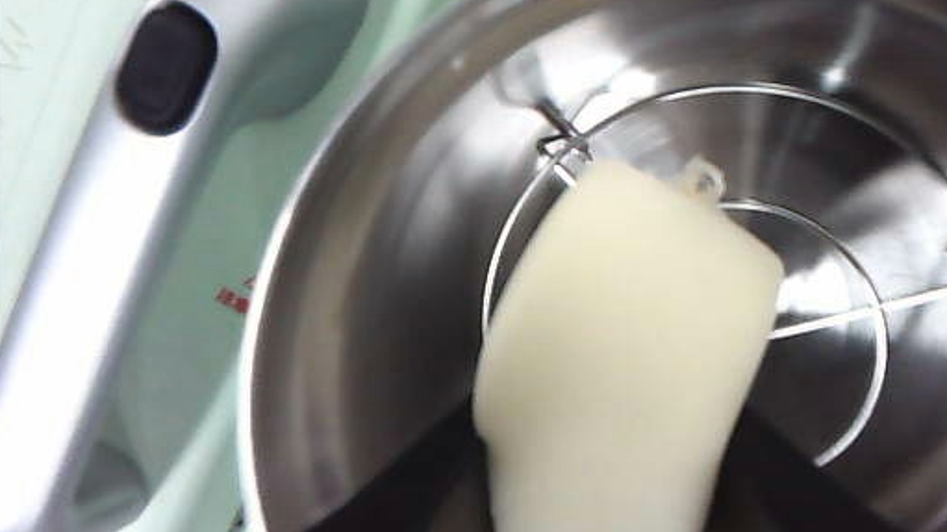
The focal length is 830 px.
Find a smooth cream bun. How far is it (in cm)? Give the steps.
Position in the image: (619, 406)
Endpoints: (480, 354), (727, 439)
Span in the image = √((727 − 480)² + (439 − 354)²) = 261 px
Actual span ≈ 3.2 cm
Distance from the camera = focal length × actual span ÷ span in the image = 830 × 3.2 ÷ 261 = 10.2 cm
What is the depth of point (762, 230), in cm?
19.4
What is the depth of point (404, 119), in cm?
14.5
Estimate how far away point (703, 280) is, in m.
0.104
